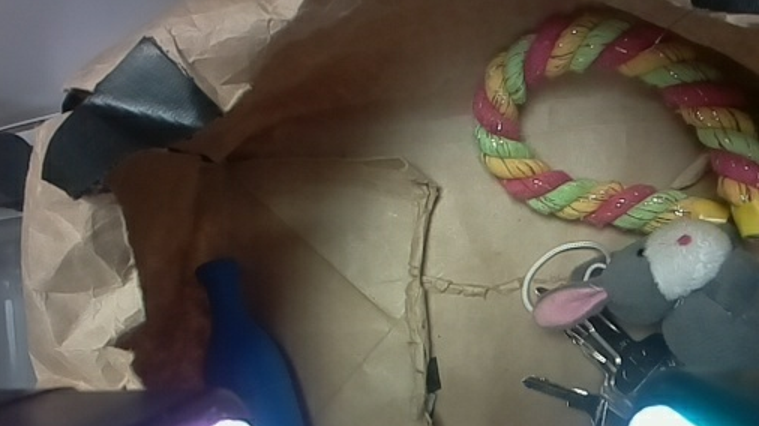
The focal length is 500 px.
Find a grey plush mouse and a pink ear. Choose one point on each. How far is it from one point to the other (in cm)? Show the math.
Grey plush mouse: pixel (684, 279), depth ≈ 14.7 cm
Pink ear: pixel (564, 306), depth ≈ 16.5 cm
Gap in the image plane ≈ 3.3 cm
Depth gap = 16.5 − 14.7 = 1.8 cm
Distance = √(gap in the image plane² + depth gap²) = √(3.3² + 1.8²) = 3.8 cm
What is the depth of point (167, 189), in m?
0.173
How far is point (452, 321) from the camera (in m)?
0.206
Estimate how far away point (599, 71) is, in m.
0.197
